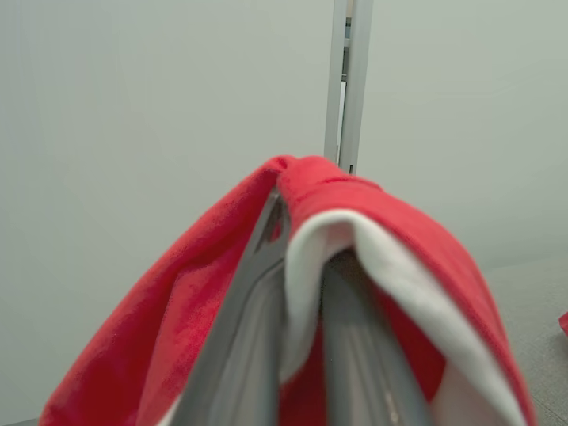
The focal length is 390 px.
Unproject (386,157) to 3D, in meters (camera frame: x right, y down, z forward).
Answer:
(0.230, -0.123, 0.850)

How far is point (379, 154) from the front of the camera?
838mm

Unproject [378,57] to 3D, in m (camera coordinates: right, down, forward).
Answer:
(0.194, -0.318, 0.763)

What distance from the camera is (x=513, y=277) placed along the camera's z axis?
659mm

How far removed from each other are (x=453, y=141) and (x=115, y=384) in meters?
0.953

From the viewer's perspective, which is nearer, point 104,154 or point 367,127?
point 104,154

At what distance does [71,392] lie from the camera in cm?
11.1

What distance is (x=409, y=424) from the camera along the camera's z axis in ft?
0.181

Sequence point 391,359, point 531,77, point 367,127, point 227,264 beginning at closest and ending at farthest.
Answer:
point 391,359 → point 227,264 → point 367,127 → point 531,77

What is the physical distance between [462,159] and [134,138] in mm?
761

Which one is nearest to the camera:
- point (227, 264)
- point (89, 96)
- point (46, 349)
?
point (227, 264)

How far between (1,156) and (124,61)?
0.224 m

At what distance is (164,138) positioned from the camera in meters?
0.640

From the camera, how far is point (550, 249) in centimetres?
123.4

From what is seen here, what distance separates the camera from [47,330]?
2.164 feet

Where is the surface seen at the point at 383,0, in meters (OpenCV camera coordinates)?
(0.200, -0.422, 0.727)

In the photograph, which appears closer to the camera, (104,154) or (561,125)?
(104,154)

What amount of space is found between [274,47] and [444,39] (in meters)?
0.408

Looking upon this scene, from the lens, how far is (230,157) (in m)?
0.701

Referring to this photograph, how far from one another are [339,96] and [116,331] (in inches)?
28.35

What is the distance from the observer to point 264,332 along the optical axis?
0.223ft

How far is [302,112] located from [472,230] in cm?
61.1

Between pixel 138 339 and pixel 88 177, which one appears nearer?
pixel 138 339
